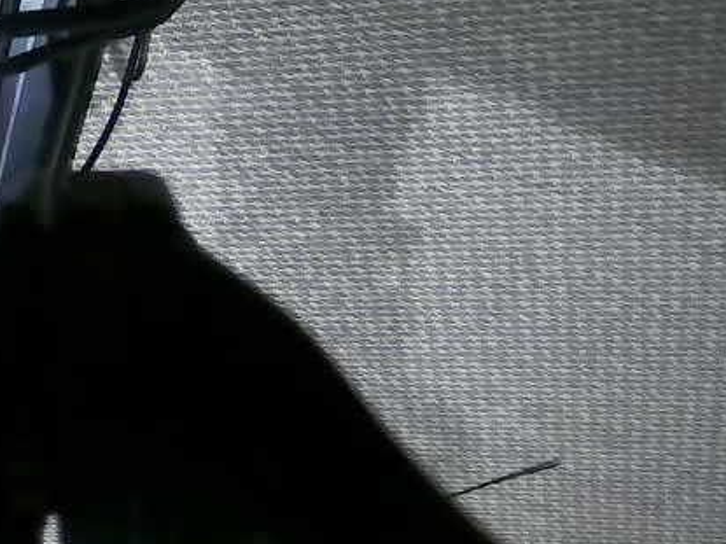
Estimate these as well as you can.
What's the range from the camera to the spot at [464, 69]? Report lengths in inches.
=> 23.5 in
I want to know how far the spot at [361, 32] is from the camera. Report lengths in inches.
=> 22.7 in
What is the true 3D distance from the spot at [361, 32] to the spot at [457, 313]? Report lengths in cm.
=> 21.9 cm
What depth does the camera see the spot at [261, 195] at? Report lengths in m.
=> 0.630 m
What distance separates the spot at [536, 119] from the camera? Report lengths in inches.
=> 24.5 in
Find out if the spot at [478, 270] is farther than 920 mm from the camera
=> No
